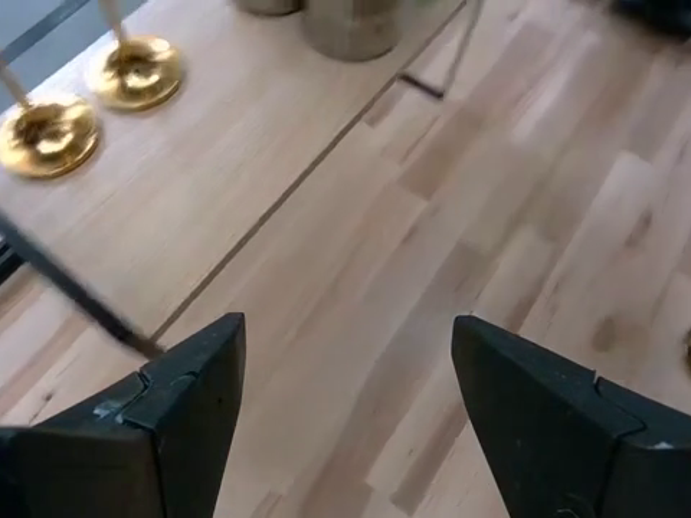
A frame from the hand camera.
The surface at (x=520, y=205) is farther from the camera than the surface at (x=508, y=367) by thirty-nine centimetres.
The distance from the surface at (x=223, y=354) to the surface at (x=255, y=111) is twenty-seven centimetres.
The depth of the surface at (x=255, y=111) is thirty-two centimetres.
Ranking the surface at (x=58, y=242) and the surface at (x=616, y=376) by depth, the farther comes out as the surface at (x=616, y=376).
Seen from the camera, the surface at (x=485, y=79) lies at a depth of fifty-four centimetres.
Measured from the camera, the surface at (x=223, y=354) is eight centimetres away.
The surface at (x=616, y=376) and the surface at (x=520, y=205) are eighteen centimetres apart.
